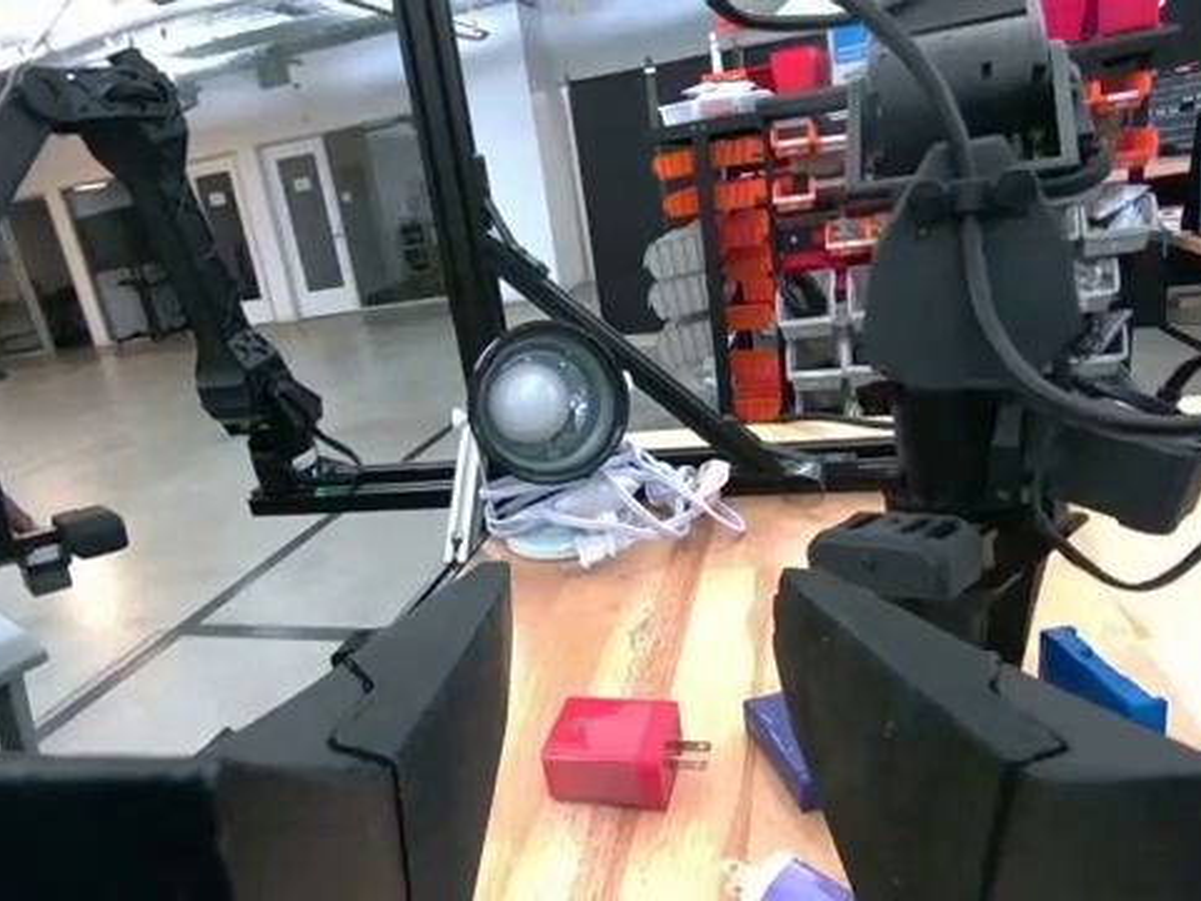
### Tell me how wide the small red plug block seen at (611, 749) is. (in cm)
around 6.1 centimeters

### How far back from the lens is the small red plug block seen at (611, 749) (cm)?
around 36.0 centimeters

